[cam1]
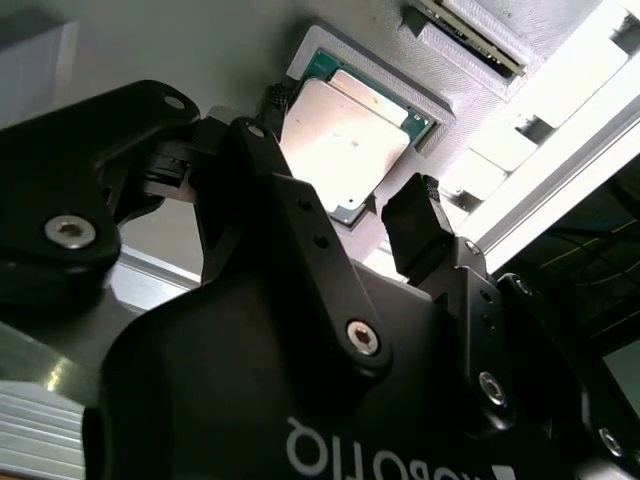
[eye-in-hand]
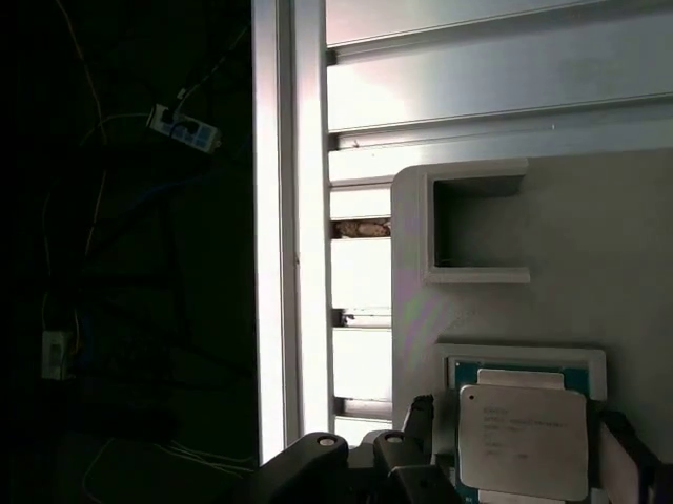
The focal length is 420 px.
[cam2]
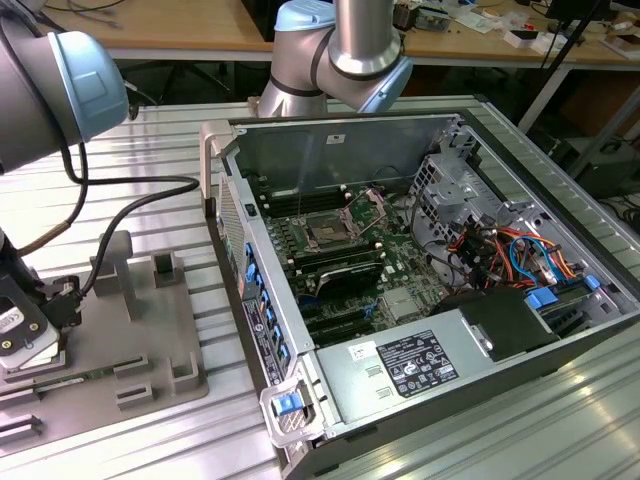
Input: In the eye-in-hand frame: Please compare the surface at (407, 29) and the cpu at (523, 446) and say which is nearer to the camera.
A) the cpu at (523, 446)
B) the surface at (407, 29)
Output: A
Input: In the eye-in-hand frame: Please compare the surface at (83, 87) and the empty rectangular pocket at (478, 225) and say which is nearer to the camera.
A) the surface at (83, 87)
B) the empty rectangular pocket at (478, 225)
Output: B
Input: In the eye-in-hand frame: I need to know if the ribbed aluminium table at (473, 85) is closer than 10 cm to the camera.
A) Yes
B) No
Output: B
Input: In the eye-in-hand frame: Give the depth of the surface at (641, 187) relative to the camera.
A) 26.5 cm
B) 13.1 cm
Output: B
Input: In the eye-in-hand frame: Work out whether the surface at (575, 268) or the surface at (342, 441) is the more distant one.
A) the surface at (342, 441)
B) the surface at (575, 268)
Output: B
